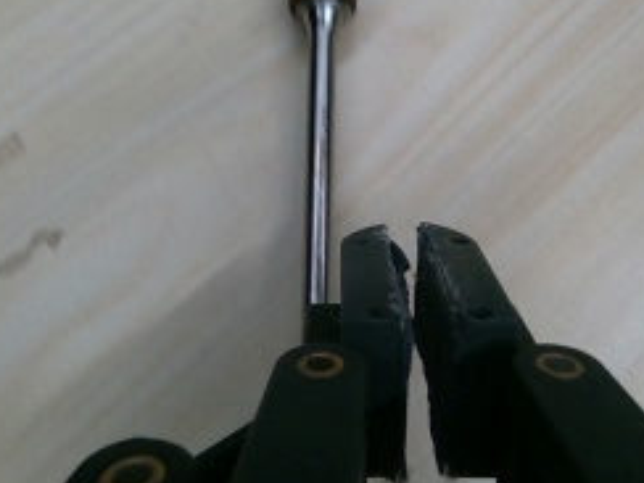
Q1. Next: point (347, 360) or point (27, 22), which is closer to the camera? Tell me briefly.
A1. Looks like point (347, 360).

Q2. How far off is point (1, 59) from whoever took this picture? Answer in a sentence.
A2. I'd say 156 millimeters.

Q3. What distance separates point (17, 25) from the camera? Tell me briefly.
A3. Roughly 158 millimeters.

